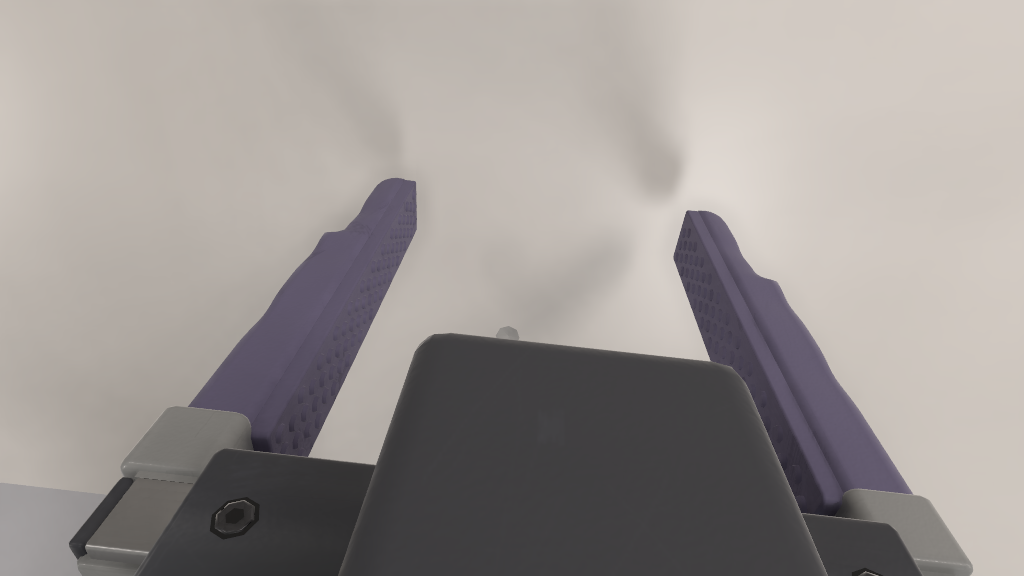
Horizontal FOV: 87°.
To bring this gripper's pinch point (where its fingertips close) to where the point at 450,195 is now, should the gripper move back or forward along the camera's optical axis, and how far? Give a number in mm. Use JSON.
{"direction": "forward", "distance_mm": 22}

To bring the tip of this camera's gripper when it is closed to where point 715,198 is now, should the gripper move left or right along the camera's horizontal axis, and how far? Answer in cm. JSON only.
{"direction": "right", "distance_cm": 5.8}

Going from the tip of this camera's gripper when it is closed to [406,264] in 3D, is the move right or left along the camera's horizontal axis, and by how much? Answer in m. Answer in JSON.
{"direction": "left", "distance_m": 0.051}

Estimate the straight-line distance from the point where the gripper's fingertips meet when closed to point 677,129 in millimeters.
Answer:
51

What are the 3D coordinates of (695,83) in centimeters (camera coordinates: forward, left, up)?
(16.4, -5.5, 6.2)

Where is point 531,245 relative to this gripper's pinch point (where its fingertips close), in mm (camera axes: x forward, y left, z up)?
(31, 4, -6)

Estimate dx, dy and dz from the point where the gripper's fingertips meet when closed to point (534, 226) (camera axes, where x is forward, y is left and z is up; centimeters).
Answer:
(2.6, 0.3, 0.1)

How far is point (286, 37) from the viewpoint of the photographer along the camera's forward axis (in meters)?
0.16

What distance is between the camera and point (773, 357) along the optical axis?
0.344 feet

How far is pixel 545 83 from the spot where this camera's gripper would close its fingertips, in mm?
42

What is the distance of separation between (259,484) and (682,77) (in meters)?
0.15

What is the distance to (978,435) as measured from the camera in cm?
23.3

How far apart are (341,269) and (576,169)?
0.308ft

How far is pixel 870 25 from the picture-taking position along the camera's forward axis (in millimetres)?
152

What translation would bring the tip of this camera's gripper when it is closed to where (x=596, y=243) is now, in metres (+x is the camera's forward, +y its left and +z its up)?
(0.028, -0.020, -0.005)

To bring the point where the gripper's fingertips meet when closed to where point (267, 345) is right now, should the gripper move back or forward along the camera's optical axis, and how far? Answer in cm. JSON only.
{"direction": "back", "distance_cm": 7.3}

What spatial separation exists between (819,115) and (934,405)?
0.472ft

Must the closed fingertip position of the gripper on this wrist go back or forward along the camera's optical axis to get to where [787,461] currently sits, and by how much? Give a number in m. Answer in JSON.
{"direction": "back", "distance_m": 0.078}

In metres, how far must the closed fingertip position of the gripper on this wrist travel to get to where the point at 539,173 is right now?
0.02

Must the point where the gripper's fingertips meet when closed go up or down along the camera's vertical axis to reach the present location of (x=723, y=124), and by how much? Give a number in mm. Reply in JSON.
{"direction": "up", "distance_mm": 30}
